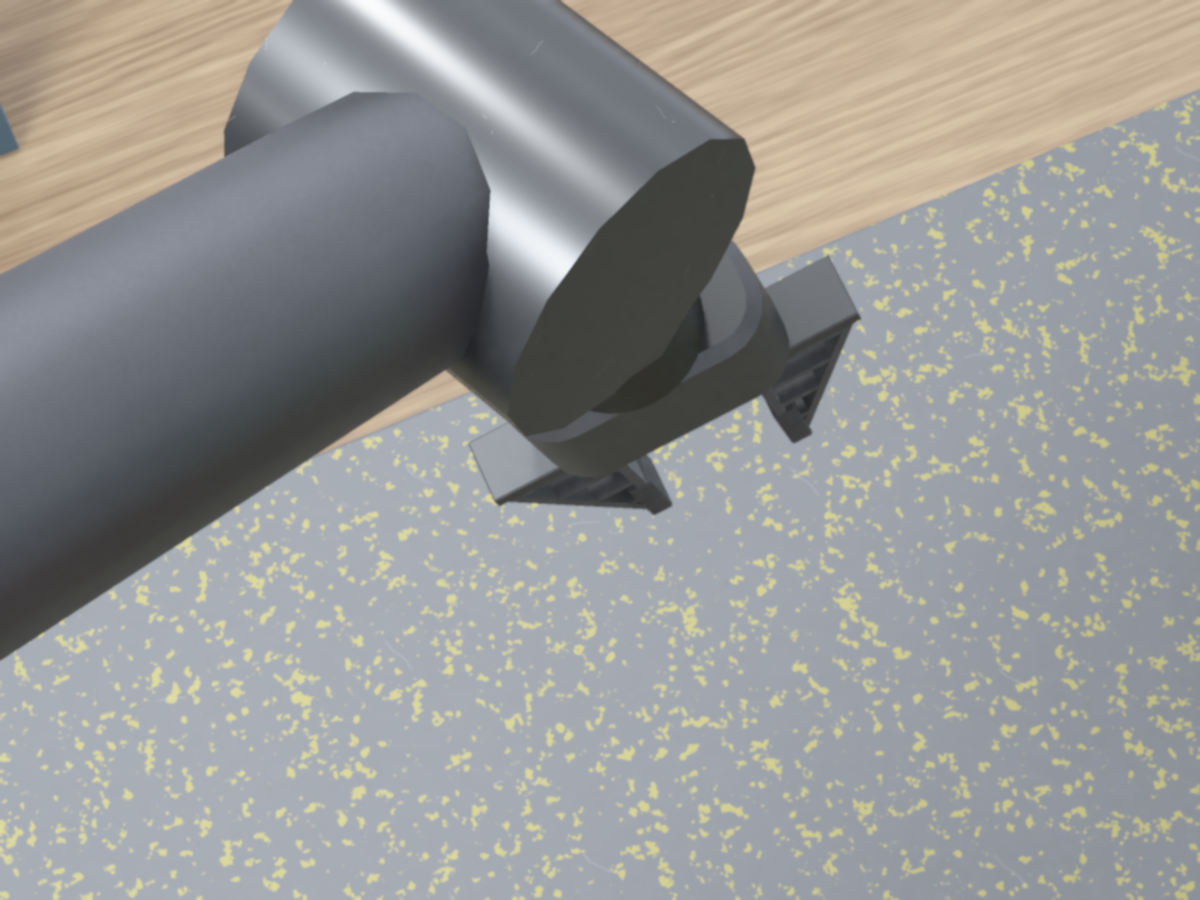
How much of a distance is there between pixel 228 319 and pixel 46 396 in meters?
0.039

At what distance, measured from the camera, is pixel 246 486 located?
0.464 m

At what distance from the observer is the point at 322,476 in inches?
42.33

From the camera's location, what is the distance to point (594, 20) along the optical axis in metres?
2.276

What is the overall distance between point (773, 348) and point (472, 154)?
17.7 centimetres

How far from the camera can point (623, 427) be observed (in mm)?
651

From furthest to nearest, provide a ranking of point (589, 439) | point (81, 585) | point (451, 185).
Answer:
point (589, 439), point (451, 185), point (81, 585)

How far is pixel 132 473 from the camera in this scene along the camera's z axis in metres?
0.433

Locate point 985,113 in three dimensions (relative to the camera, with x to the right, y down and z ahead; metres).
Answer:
(0.328, -0.287, 2.224)

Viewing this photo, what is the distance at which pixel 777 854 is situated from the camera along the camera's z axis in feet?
3.289

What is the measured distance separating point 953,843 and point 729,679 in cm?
10.8

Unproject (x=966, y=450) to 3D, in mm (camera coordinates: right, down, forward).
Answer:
(150, 0, 1070)

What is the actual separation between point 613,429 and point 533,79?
6.38 inches

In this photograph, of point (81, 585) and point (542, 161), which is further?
point (542, 161)

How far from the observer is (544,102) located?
0.500 metres

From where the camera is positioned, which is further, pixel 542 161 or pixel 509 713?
pixel 509 713

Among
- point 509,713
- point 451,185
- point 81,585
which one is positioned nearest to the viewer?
point 81,585

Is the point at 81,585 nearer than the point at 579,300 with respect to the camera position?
Yes

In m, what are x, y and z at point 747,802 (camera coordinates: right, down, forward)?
(0.057, 0.137, 1.011)

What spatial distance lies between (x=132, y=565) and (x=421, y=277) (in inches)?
3.08

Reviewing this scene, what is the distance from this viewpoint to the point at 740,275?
0.639 meters

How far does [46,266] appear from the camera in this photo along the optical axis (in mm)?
447

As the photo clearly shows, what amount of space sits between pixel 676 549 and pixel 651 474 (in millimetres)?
315
